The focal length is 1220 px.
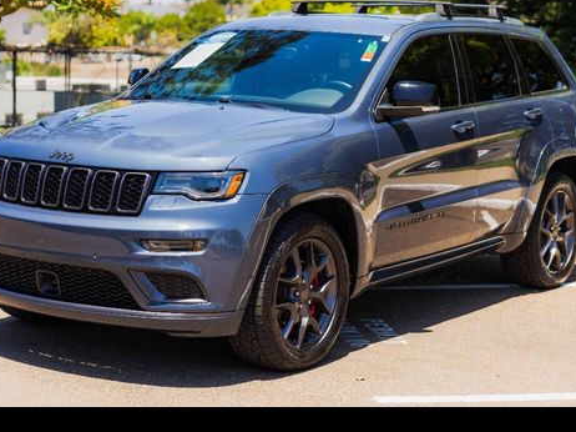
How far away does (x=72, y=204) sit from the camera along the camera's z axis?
5951 millimetres

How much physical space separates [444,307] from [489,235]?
1.90 ft

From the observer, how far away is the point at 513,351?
7.05 m

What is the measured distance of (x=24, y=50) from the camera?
29.4 meters

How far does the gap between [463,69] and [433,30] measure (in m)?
0.37

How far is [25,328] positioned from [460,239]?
8.98 ft

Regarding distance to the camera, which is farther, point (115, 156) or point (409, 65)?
point (409, 65)

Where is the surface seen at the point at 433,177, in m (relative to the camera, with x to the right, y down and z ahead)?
(0.87, -0.23, 7.33)

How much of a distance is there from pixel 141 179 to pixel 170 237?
1.10 ft

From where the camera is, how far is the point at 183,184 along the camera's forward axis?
5.84m

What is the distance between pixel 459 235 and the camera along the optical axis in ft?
25.3

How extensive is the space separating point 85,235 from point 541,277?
4136mm

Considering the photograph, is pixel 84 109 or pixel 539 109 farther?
pixel 539 109

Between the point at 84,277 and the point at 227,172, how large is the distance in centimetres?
87

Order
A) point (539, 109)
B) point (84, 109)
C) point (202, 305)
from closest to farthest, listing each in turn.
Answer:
point (202, 305)
point (84, 109)
point (539, 109)

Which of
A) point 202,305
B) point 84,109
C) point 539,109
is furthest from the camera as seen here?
point 539,109

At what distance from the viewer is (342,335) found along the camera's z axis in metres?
7.25

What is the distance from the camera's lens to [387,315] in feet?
25.9

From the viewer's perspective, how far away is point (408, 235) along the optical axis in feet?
23.5

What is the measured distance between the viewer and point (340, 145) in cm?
652

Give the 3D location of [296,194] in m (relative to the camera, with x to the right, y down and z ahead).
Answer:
(0.04, -0.11, 6.12)

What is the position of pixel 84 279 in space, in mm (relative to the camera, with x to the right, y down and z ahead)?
(-990, 306, 5939)
